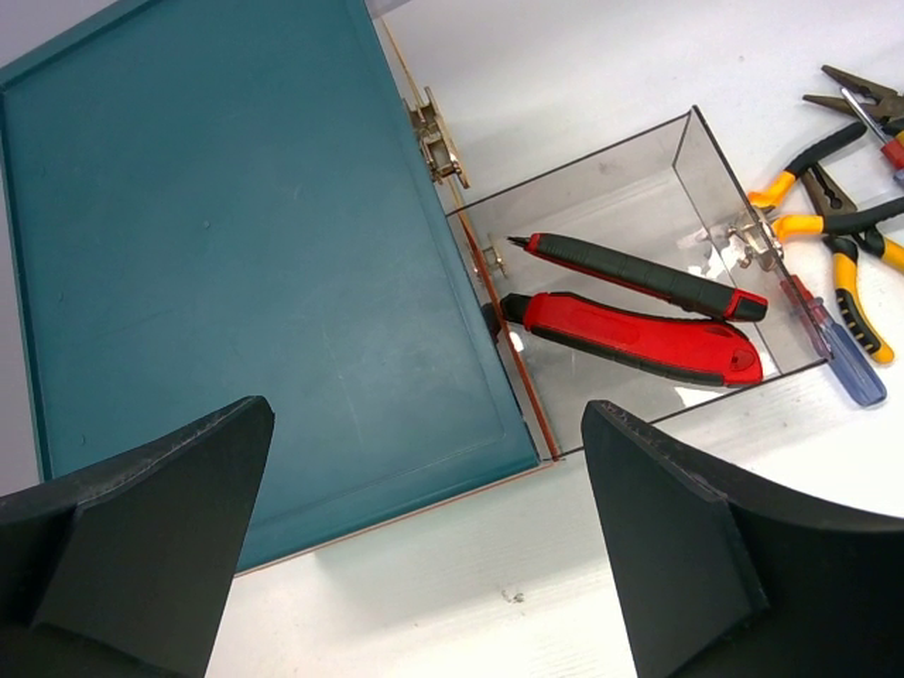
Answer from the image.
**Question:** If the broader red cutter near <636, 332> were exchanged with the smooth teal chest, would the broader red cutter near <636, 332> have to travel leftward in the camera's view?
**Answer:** yes

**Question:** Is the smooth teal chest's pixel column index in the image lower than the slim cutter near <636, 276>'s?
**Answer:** yes

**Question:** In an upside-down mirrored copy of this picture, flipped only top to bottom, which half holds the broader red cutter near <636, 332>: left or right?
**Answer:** right

